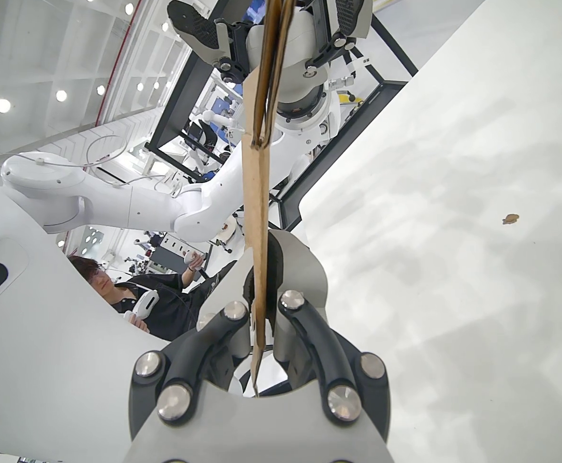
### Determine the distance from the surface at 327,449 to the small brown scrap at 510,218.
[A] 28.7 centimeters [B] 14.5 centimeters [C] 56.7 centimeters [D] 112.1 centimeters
[A] 28.7 centimeters

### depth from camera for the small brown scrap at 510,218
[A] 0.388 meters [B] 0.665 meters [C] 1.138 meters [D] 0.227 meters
[D] 0.227 meters

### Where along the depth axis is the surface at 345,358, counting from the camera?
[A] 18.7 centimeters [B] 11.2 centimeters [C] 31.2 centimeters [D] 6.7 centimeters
[D] 6.7 centimeters

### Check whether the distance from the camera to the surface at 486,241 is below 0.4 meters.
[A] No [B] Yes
[B] Yes

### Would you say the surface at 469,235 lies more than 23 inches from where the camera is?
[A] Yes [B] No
[B] No

